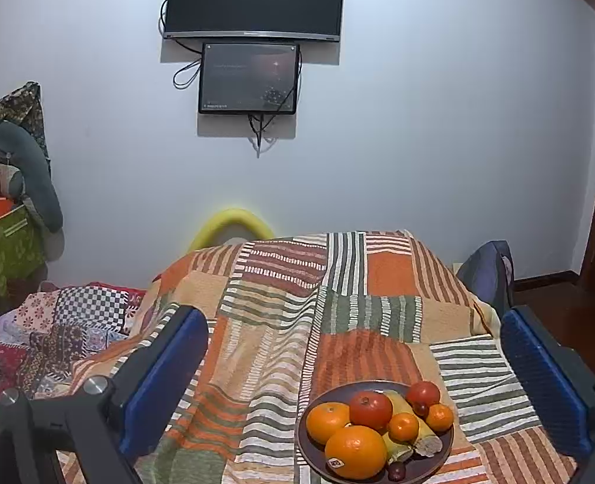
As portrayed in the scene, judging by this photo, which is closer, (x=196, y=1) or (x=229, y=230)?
(x=196, y=1)

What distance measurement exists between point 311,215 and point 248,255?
834 mm

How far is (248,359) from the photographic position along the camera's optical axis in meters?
0.57

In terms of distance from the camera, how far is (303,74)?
139.9 centimetres

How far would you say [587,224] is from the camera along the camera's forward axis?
1.79 metres

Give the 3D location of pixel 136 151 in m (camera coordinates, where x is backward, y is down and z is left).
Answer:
(-1.430, -0.369, 0.712)

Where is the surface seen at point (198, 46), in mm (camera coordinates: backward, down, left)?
(-1314, -791, 444)

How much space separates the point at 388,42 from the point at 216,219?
1089mm

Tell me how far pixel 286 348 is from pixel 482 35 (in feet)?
5.58

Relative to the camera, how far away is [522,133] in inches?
62.52

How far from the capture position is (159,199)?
1.51 metres

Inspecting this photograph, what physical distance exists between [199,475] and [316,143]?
1.37m

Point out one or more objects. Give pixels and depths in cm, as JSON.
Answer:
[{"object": "striped patchwork blanket", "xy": [354, 297], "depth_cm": 73.9}, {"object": "smaller screen", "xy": [249, 79], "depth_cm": 131.0}]

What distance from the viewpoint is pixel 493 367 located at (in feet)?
1.69

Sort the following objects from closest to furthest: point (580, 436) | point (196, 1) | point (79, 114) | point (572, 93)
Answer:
point (580, 436)
point (196, 1)
point (79, 114)
point (572, 93)

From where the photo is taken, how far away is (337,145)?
151.8 cm

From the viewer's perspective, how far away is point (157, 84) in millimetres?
1347

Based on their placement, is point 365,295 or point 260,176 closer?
point 365,295
